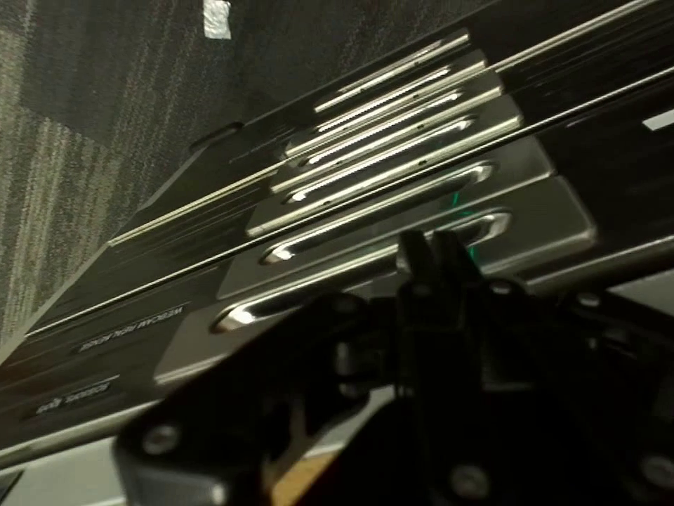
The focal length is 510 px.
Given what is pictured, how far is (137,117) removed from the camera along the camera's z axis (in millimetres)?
972

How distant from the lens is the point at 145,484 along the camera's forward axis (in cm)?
7.7

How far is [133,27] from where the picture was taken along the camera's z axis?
893mm

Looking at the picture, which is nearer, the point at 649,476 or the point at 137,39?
the point at 649,476

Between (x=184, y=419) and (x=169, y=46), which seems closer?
(x=184, y=419)

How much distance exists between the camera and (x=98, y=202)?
3.523 ft

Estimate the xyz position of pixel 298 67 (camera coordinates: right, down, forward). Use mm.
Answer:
(-66, -319, 888)

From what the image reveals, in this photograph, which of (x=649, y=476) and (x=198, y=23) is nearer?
(x=649, y=476)

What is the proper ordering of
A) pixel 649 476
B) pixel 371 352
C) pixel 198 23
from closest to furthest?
1. pixel 649 476
2. pixel 371 352
3. pixel 198 23

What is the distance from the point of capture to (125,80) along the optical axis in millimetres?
941

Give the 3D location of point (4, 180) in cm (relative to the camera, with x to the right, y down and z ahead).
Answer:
(-67.7, -14.7, 108.1)

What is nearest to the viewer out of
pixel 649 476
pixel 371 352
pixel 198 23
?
pixel 649 476

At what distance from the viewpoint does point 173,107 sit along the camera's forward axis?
954 mm

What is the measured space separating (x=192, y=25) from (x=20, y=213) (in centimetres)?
57.0

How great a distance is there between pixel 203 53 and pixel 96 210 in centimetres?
41.3

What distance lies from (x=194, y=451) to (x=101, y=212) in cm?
111.2

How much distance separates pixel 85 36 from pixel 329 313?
3.233 feet

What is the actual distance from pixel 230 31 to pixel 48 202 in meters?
0.541

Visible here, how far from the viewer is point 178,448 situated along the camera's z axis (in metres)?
0.080

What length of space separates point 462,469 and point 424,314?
4.2 centimetres

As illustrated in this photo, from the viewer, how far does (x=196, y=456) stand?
7.8 cm

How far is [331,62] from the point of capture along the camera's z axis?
87.7 centimetres

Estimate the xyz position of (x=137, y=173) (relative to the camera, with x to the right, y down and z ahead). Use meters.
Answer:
(-0.391, -0.156, 1.029)
